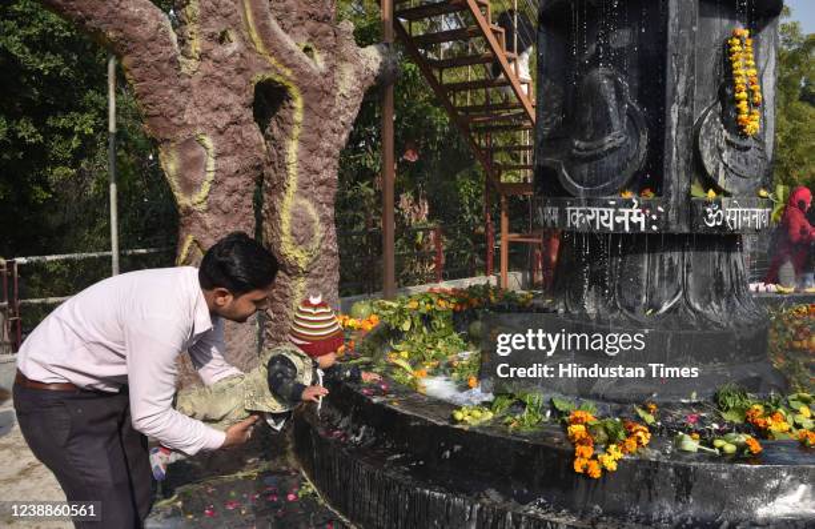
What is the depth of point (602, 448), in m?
3.180
